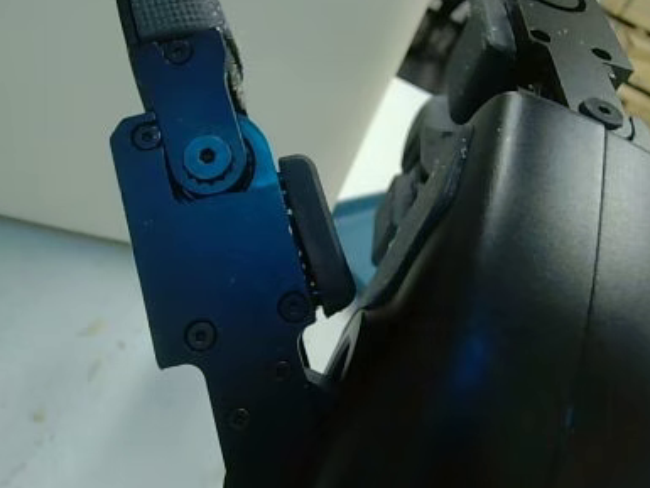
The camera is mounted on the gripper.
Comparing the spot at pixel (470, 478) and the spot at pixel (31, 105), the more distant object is the spot at pixel (31, 105).
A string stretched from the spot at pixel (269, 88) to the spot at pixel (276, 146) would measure 24 mm.
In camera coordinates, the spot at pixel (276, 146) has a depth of 198 mm.
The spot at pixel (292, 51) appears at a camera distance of 173 mm.
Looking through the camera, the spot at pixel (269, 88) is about 181 mm away.
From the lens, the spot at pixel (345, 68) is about 181 mm away.
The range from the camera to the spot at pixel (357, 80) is 186 mm.
